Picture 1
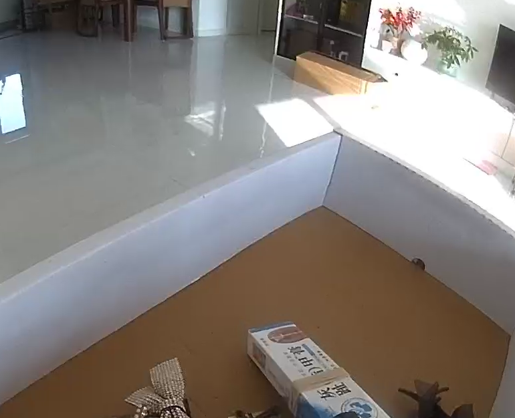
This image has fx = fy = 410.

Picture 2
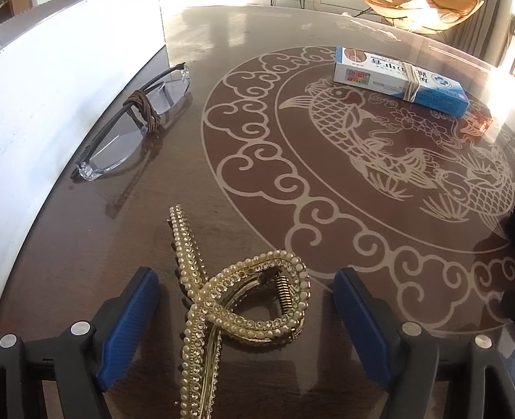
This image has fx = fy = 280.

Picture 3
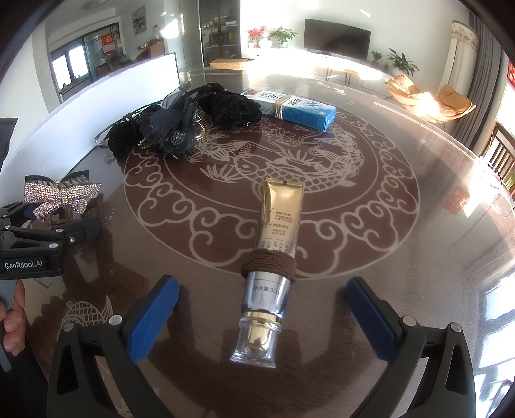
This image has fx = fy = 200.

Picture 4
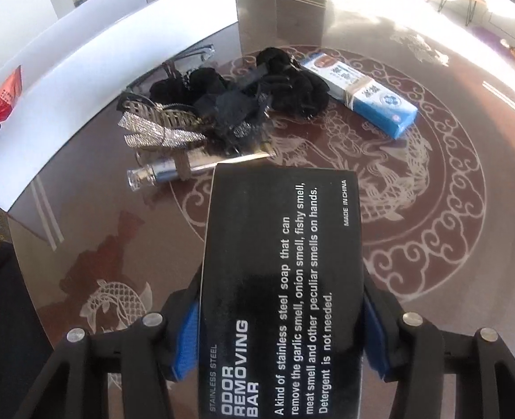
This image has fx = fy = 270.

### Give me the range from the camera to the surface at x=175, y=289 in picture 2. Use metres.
Around 0.121 m.

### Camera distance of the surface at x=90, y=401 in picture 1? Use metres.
Around 0.279 m.

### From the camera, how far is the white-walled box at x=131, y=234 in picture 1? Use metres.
Around 0.321 m.

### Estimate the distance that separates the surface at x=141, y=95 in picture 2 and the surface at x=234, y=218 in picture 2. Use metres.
Around 0.107 m.

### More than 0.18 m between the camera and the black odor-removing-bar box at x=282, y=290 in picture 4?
No.

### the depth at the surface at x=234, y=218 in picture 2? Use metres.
Around 0.145 m.

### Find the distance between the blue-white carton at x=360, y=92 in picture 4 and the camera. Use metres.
Around 0.258 m.

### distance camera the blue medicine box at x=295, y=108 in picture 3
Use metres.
Around 0.213 m.

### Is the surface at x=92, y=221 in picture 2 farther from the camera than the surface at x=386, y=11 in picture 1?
No.

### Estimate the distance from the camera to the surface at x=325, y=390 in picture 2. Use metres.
Around 0.096 m.

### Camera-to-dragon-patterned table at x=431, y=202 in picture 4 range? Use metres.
Around 0.221 m.

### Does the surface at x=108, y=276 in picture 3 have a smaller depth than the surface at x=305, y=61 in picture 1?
Yes.

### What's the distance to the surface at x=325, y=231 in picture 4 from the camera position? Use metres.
Around 0.094 m.

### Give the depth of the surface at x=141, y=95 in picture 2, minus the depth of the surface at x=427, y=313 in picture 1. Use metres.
-0.278 m.

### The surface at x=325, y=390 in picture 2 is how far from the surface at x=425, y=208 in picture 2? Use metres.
Around 0.121 m.

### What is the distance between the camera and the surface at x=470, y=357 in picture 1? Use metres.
Around 0.399 m.

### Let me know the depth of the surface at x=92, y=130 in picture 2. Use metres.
Around 0.188 m.

